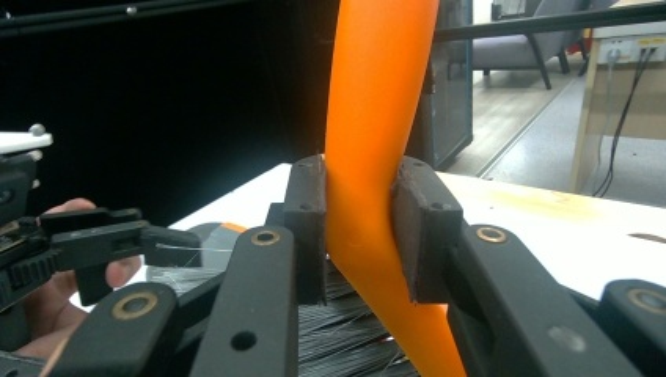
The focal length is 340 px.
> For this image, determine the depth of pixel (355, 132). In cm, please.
8.6cm
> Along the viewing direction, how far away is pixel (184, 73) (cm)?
108.0cm
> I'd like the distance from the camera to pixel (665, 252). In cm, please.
31.5cm
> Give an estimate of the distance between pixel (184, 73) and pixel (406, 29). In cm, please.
116.1cm
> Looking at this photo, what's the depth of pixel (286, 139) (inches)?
58.0in
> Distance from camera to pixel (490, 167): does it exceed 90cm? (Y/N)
Y
